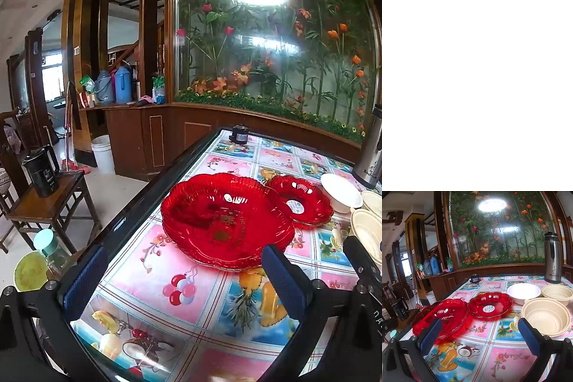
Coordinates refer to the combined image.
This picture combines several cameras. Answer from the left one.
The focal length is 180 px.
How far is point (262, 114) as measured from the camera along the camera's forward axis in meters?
1.157

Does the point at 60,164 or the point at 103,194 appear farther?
the point at 60,164

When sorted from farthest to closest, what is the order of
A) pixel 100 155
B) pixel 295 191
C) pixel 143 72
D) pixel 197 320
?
pixel 100 155, pixel 143 72, pixel 295 191, pixel 197 320

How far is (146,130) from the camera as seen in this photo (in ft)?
4.648

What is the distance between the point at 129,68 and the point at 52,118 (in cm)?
286.1

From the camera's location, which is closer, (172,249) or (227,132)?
(172,249)

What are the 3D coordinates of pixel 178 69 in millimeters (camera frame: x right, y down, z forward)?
(-87, -979, 1227)

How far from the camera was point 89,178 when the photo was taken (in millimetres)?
1733

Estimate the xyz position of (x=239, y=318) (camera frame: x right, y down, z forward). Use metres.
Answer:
(0.058, 0.146, 0.165)

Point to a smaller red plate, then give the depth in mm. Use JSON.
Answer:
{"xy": [299, 201], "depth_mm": 343}

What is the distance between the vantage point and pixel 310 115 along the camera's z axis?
1054 millimetres

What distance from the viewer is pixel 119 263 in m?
0.223

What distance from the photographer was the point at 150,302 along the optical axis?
7.10 inches

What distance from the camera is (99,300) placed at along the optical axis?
17.0cm

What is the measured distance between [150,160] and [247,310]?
153.8cm

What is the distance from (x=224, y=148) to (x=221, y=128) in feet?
0.638

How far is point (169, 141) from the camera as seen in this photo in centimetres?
154.7

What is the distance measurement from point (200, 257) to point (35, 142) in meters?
3.673

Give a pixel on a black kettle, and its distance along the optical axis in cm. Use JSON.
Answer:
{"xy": [41, 172], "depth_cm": 67.3}
